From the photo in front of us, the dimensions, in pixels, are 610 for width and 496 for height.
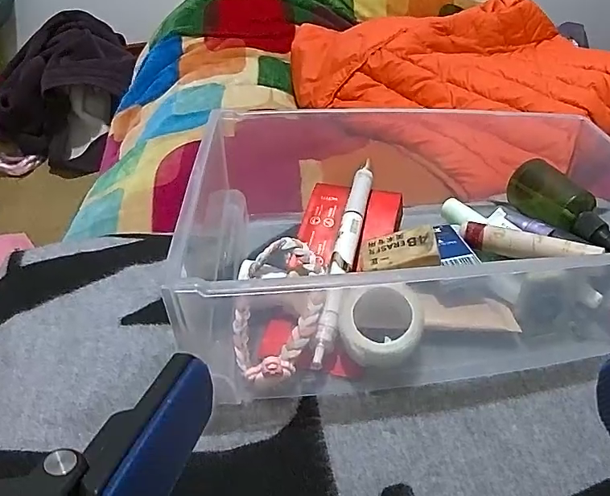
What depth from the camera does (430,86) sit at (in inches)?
22.57

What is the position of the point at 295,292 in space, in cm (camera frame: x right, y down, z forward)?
(-0.3, 1.6, 17.5)

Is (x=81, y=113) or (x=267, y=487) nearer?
(x=267, y=487)

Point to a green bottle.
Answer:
[546, 188]

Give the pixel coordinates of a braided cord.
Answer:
(286,321)

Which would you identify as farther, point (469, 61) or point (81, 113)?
point (81, 113)

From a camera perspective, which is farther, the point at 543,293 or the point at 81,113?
the point at 81,113

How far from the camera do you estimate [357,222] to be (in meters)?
0.270

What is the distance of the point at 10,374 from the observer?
229mm

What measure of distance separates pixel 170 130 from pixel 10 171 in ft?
1.628

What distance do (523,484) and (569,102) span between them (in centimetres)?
49.7

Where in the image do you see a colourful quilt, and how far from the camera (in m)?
(244,22), 0.781 m

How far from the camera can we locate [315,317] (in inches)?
7.25

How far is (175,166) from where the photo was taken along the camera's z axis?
0.512 metres

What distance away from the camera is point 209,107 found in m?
0.651

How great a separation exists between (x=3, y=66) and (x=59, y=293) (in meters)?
1.761

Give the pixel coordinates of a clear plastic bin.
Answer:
(244, 151)

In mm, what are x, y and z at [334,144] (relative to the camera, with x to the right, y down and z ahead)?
(18, -65, 309)

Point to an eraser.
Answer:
(401, 250)

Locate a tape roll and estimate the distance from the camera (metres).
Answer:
[381, 325], 0.191 metres

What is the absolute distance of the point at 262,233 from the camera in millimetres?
323

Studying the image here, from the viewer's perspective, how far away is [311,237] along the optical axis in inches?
11.14

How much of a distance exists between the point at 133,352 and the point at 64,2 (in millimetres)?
1777
